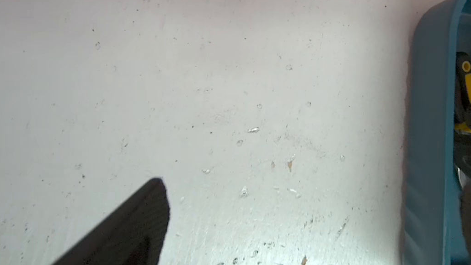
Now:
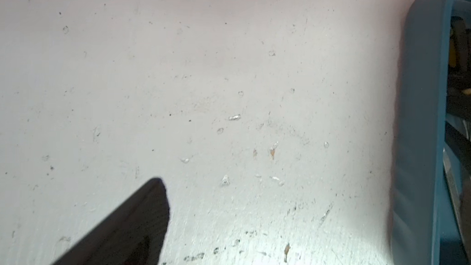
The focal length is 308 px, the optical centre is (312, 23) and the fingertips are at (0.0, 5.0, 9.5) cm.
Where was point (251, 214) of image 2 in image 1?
[269, 225]
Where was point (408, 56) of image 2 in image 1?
[416, 72]
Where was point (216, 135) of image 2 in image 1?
[236, 147]
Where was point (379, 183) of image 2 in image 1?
[395, 198]
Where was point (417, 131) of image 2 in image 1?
[427, 150]
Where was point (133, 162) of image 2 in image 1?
[158, 172]
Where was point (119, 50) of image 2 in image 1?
[145, 64]
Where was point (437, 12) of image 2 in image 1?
[445, 26]
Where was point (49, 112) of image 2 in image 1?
[81, 123]
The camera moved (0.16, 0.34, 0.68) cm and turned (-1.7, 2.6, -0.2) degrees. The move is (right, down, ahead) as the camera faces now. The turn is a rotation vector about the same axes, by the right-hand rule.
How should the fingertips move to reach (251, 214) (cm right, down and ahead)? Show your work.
Same point in image 1: (269, 225)
Lens distortion: small
Without the rotation = (269, 225) rotated by (1.7, -2.6, 0.2) degrees = (255, 213)
Shift in x = 255 − 251 = 4 px, too small to triangulate
Estimated depth ≈ 20.2 cm
Right of the camera ≈ -4.1 cm
Down from the camera ≈ 11.8 cm
Offset = (right, down, depth) − fingertips = (-4.1, 11.8, 20.2) − (0.0, 5.0, 9.5) = (-4.1, 6.8, 10.7) cm
Between the fingers? no
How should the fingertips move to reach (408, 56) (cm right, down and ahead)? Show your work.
Same point in image 1: (416, 72)
Lens distortion: small
Without the rotation = (416, 72) rotated by (1.7, -2.6, 0.2) degrees = (400, 62)
Shift in x = 400 − 408 = -8 px, too small to triangulate
Estimated depth ≈ 23.4 cm
Right of the camera = (x − centre x) × depth / focal length = (408 − 312) × 23.4 / 308 = 7.3 cm
Down from the camera = (y − centre y) × depth / focal length = (56 − 23) × 23.4 / 308 = 2.5 cm
Offset = (right, down, depth) − fingertips = (7.3, 2.5, 23.4) − (0.0, 5.0, 9.5) = (7.3, -2.5, 13.9) cm
Between the fingers? no
